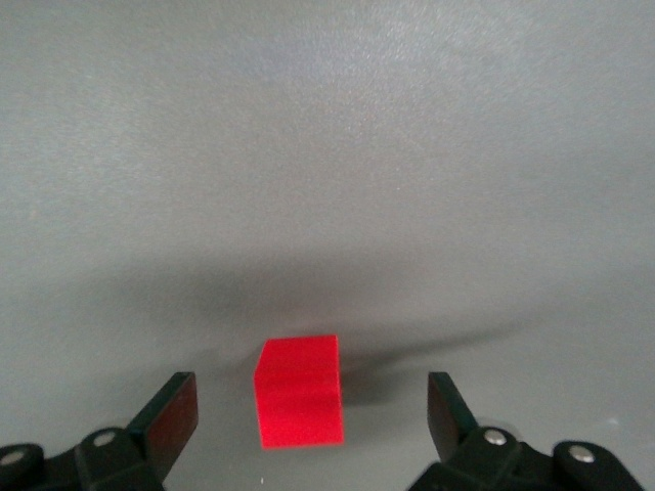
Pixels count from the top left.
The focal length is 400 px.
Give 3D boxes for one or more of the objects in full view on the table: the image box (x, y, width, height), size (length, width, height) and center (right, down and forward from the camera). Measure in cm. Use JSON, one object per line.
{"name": "red cube", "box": [254, 334, 90, 115], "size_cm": [3.3, 3.1, 4.3], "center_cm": [-1.1, 6.2, 17.6]}

